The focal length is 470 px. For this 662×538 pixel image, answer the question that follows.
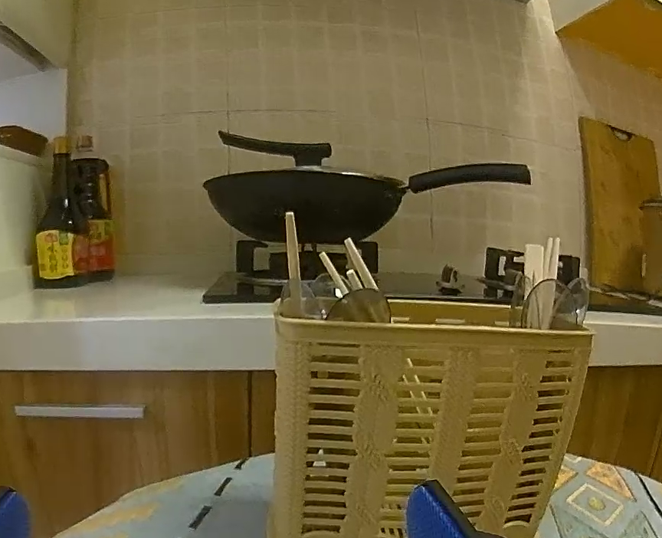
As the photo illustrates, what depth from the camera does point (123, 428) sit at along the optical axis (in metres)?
0.42

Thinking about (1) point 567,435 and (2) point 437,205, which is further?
(2) point 437,205

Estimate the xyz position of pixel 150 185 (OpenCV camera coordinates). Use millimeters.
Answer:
(-384, -195, 970)

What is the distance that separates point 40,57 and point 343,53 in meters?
0.67

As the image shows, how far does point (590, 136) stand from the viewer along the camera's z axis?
1.12m

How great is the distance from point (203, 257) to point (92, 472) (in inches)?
24.83

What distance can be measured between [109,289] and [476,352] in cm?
62.8

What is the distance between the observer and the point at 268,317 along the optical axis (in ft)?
1.40

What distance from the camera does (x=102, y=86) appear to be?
3.083 ft

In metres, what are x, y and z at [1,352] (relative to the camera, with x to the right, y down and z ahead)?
(-0.327, 0.073, 0.381)

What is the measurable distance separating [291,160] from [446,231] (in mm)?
386

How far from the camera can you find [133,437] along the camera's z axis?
0.42 metres

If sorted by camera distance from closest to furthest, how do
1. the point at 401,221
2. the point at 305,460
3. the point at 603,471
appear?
the point at 305,460 → the point at 603,471 → the point at 401,221

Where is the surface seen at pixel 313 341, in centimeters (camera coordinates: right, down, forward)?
(-0.8, 3.5, 22.5)

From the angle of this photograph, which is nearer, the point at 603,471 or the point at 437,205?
the point at 603,471

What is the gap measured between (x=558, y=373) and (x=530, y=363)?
2.3cm

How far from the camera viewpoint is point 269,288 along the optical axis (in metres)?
0.61

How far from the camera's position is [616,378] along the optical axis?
1.684 ft

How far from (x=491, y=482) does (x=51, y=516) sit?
469mm

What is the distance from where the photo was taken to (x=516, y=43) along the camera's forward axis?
1.10 meters

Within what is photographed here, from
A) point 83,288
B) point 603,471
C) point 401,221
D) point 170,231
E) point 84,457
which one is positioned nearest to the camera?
point 603,471

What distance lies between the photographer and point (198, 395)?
0.43 metres

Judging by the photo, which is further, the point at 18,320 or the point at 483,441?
the point at 18,320
